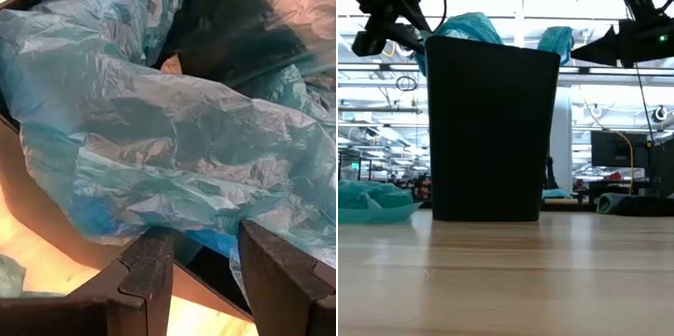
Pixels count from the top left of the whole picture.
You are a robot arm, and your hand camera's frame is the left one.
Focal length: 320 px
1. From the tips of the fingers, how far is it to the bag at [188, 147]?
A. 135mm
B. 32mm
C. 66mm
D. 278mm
B
